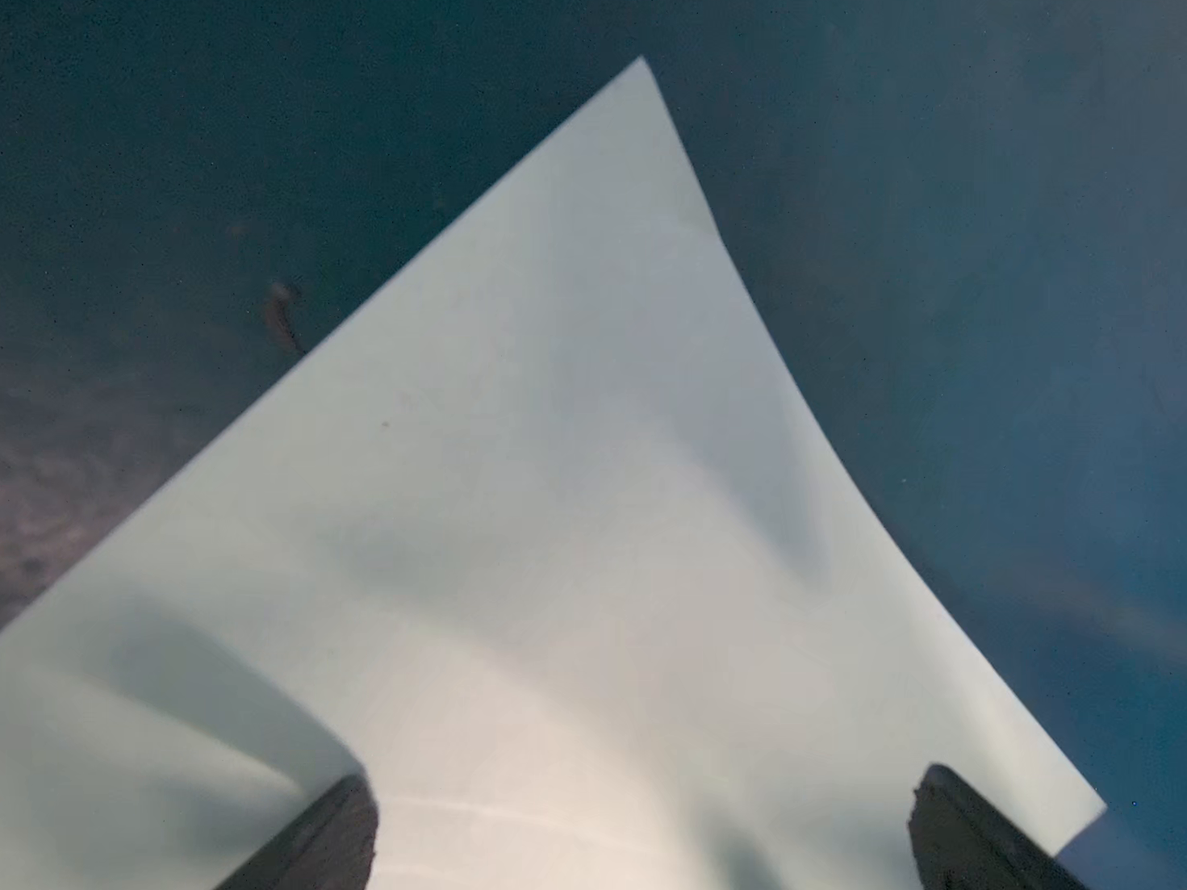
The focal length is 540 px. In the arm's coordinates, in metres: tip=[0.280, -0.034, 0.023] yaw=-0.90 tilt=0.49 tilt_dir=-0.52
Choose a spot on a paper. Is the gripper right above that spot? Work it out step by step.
Paper: pixel (524, 569)
Where the gripper would land: (602, 714)
Offset right in the picture ~ -0.013 m
Offset up in the picture ~ 0.033 m
Picture right, in the arm's axes = (cos(yaw), sin(yaw)) = (cos(-0.90), sin(-0.90)) = (0.622, -0.783)
Picture up, in the arm's axes = (-sin(yaw), cos(yaw)) = (0.783, 0.622)
Move = offset right * picture right + offset up * picture up = -0.013 * (0.622, -0.783) + 0.033 * (0.783, 0.622) = (0.018, 0.031) m
Goal = tip + move = (0.280, -0.034) + (0.018, 0.031) = (0.298, -0.003) m
Distance to move = sqrt(0.018**2 + 0.031**2) = 0.036 m
Lined up (within 0.02 m)? 0.036 >= 0.02, so no
